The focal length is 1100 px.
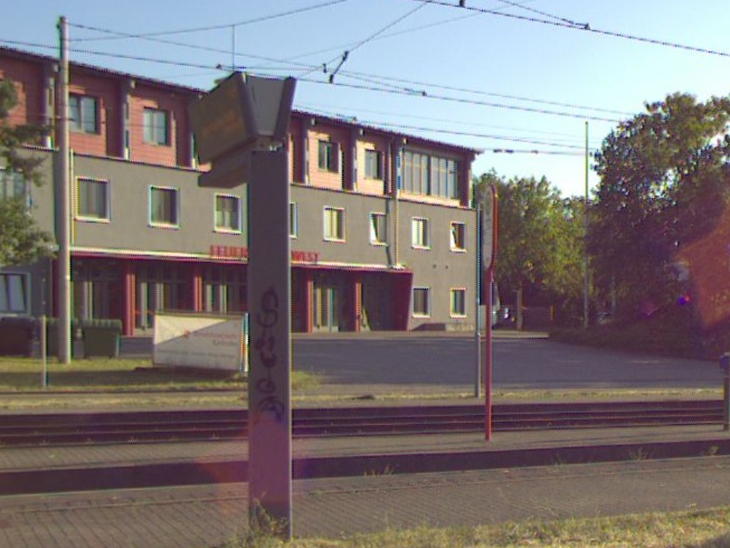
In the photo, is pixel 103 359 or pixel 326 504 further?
pixel 103 359

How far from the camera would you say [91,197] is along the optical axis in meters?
54.4

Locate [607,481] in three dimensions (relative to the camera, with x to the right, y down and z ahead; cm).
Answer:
(247, 203, 1094)

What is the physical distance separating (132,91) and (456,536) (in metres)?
50.8

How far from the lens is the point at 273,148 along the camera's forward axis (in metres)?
8.30

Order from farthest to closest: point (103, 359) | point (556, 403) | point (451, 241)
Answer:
point (451, 241) > point (103, 359) > point (556, 403)

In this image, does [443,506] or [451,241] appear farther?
[451,241]

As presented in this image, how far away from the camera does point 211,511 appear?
9.53m

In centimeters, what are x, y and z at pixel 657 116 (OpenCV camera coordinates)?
(1689, -879, 6234)

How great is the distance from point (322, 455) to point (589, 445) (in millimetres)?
3935

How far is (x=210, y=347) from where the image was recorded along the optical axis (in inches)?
1415

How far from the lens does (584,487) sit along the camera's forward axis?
10455mm

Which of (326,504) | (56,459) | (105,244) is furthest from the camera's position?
(105,244)

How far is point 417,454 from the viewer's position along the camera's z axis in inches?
560

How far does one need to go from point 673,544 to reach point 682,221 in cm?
5047

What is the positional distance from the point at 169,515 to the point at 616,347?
4591cm

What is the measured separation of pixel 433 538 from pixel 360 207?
60.2 meters

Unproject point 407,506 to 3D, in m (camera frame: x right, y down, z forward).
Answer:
(0.39, 1.98, 9.79)

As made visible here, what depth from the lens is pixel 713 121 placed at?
6607 centimetres

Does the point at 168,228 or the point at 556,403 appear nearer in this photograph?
the point at 556,403

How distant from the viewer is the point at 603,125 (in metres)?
58.4

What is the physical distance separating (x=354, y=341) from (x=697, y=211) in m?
19.8

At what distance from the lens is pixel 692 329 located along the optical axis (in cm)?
5491
